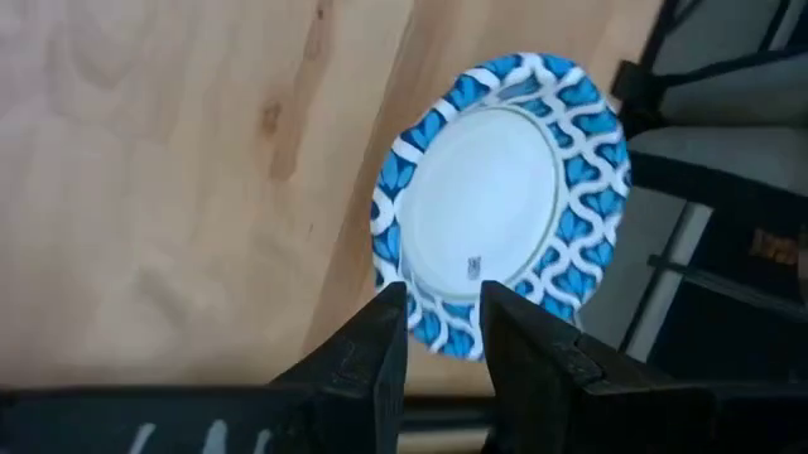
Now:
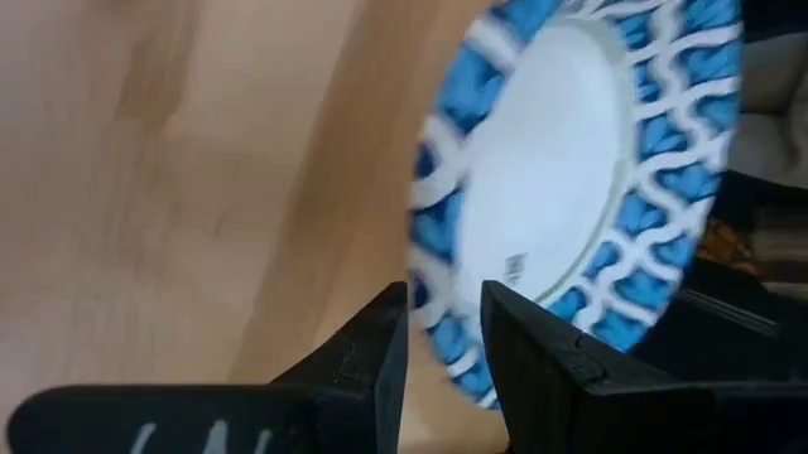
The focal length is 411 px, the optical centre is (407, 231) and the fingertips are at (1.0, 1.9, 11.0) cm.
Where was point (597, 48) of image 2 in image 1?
[521, 117]
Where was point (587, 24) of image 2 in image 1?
[504, 107]
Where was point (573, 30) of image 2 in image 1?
[497, 111]
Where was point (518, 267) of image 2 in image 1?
[477, 267]
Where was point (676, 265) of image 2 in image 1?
[598, 264]
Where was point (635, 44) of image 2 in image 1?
[541, 114]
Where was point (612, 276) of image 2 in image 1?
[553, 272]
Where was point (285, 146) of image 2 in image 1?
[343, 188]
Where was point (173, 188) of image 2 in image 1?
[289, 212]
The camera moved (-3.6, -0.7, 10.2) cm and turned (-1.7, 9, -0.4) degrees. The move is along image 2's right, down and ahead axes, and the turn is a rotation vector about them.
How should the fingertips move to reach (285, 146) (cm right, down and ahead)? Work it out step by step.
Match in image 1: (343, 188)
Lens distortion: small
With the camera's turn undone = (343, 188) rotated by (1.7, -9, 0.4) degrees = (275, 173)
Shift in y = 173 - 146 = 27 px
Pixels from centre = 173 - 231 = -58 px
Depth = (focal length · move down - pixels from centre · move ahead) / shift = (411 · (-0.7) - (-58) · 10.2) / 27 = (-287.7 - (-591.6)) / 27 = 303.9 / 27 = 11.3 cm
Right of the camera = (x - centre x) · depth / focal length = (285 - 407) · 11.3 / 411 = -3.4 cm
Down from the camera = (y - centre y) · depth / focal length = (146 - 231) · 11.3 / 411 = -2.3 cm
From the fingertips = (right, down, depth) - fingertips = (-3.4, -2.3, 11.3) - (1.0, 1.9, 11.0) = (-4.4, -4.2, 0.3) cm
Between the fingers? no
